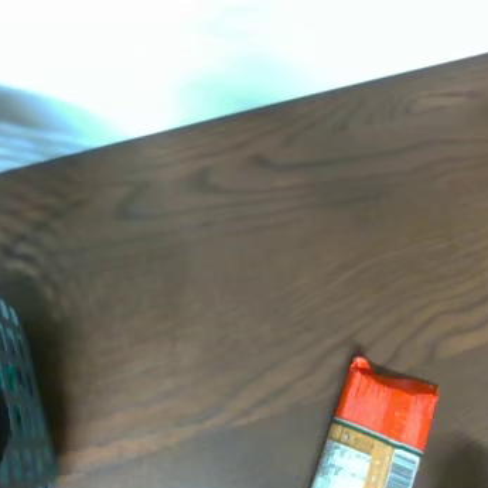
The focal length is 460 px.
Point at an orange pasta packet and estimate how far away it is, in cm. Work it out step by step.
Pixel: (378, 433)
Edges: (330, 431), (419, 460)
Size in the image = sqrt((419 - 330)^2 + (460 - 431)^2) = 94 px
Real size: about 8.4 cm
Depth = focal length * real size / size in the image = 460 * 8.4 / 94 = 41.1 cm
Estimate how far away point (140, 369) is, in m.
0.466
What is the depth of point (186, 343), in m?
0.475
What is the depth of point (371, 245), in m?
0.513
